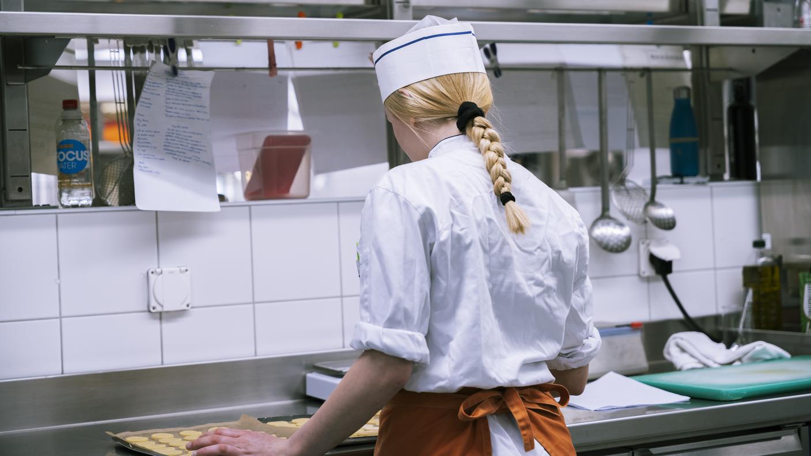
<question>need distance the rolled-up sleeve at 393,277 to the dark glass bottle at 741,134</question>
<answer>1.80 metres.</answer>
<question>need distance the plastic water bottle at 74,158 to the white towel at 715,351</question>
<answer>1.62 metres.</answer>
<question>need distance the white chef hat at 427,54 to the baking tray at 226,424</question>
<answer>0.93 metres.</answer>
<question>need distance pixel 142,337 to pixel 533,259</question>
<answer>1.13 metres.</answer>
<question>need distance pixel 235,271 to pixel 85,259</question>
<answer>0.35 metres.</answer>
<question>Compute the depth of the plastic water bottle at 74,158 in camera coordinates.</question>
<answer>2.81 metres.</answer>
